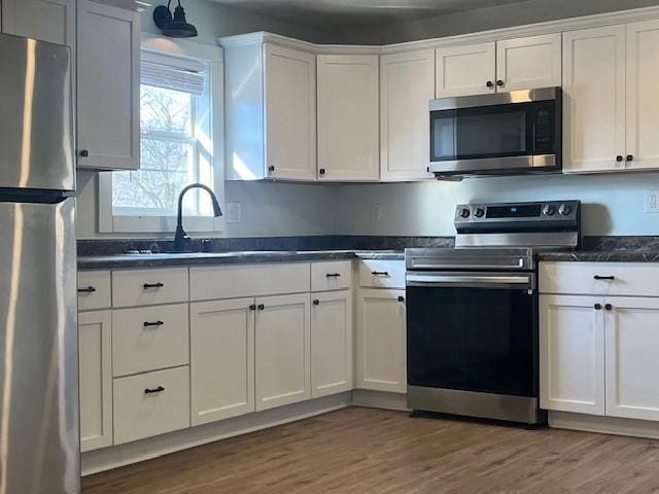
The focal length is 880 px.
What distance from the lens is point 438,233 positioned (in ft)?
16.9

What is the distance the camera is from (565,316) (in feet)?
13.6

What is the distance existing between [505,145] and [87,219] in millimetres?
2131

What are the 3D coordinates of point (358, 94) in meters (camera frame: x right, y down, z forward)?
(0.17, -0.87, 5.00)

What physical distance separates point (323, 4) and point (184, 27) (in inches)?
35.4

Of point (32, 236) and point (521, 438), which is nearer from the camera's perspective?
point (32, 236)

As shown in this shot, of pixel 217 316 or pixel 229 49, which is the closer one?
pixel 217 316

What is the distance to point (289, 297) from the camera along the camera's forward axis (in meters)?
4.32

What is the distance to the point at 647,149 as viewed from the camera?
167 inches

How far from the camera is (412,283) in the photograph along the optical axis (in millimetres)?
4512

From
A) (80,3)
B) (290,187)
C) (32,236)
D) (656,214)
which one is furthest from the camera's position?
(290,187)

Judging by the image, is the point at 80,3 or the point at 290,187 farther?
the point at 290,187

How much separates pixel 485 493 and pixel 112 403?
1.49 m

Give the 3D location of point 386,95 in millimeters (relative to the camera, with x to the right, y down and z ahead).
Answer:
(325, -863, 4977)

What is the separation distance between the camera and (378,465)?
356 cm

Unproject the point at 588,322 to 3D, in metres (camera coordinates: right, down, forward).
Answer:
(1.21, 0.35, 4.09)

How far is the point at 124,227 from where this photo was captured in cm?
427

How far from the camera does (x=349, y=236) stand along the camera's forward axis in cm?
553

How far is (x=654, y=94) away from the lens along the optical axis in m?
4.21

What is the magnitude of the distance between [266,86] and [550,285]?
1.81 metres

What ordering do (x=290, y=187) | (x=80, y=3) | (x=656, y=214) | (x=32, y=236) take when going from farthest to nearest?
1. (x=290, y=187)
2. (x=656, y=214)
3. (x=80, y=3)
4. (x=32, y=236)

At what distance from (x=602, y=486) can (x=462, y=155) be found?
199 cm

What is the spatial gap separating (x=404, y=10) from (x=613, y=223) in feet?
5.53
